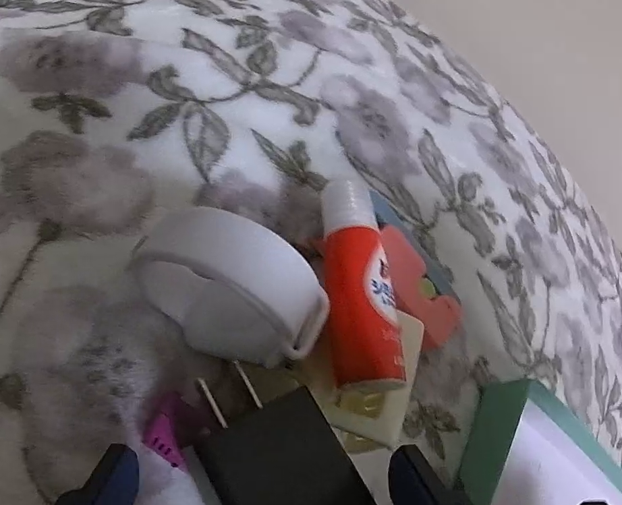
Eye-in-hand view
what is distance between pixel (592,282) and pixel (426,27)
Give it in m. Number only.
0.269
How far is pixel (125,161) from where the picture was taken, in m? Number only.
0.152
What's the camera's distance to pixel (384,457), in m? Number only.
0.152
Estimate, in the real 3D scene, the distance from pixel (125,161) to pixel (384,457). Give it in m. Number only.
0.160
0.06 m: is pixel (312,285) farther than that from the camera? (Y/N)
Y
